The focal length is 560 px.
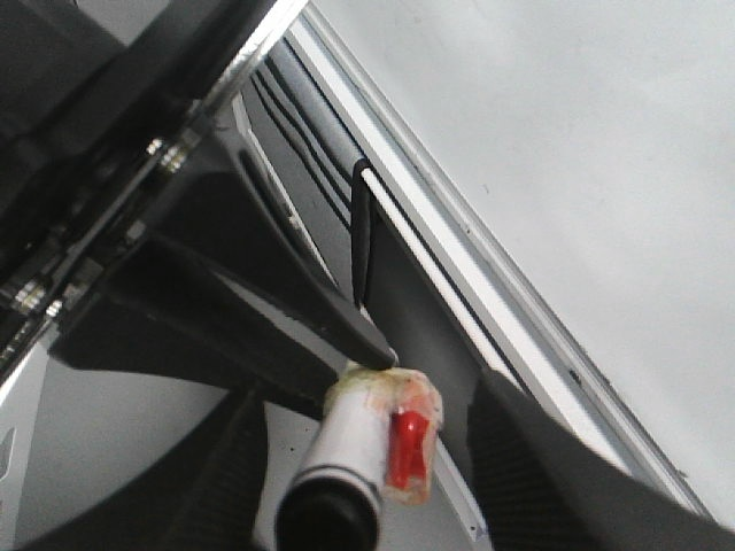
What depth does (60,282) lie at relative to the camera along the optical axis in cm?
11.2

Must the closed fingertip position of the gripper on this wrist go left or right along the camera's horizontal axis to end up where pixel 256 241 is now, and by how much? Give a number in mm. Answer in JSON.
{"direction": "left", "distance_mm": 25}

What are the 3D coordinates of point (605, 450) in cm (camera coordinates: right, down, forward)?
(12.7, 10.2, 30.9)

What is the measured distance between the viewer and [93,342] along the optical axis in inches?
4.68

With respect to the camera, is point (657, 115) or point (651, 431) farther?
point (651, 431)

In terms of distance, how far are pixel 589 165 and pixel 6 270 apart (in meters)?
0.20

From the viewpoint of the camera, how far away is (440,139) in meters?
0.34

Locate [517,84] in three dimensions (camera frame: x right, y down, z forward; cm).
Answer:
(6.5, -8.1, 25.4)

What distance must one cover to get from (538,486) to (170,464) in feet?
0.17

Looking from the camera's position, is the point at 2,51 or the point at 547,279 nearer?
the point at 2,51

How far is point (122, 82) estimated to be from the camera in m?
0.10

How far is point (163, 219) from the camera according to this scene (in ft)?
0.36

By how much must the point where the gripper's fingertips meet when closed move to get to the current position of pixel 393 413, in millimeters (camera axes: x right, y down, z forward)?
(4, 2, 8)

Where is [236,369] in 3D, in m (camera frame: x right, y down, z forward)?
(-0.032, 0.025, 0.132)

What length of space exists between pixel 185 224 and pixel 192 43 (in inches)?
1.35

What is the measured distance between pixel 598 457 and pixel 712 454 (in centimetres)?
19.2

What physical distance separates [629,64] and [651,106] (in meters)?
0.02

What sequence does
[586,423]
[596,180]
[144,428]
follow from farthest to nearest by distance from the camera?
[144,428] → [586,423] → [596,180]

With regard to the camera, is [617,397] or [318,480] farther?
[617,397]

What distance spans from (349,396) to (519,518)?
49 mm

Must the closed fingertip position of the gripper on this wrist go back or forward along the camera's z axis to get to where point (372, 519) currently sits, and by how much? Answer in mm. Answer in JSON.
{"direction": "back", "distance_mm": 31}

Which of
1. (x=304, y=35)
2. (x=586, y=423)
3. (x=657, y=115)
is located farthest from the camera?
(x=304, y=35)

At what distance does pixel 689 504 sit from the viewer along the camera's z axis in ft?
0.83

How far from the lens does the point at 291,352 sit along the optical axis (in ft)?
0.47

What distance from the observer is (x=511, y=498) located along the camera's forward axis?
8.9 cm

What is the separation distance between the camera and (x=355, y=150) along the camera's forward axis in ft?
1.64

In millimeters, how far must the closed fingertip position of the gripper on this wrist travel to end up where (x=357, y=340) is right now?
21
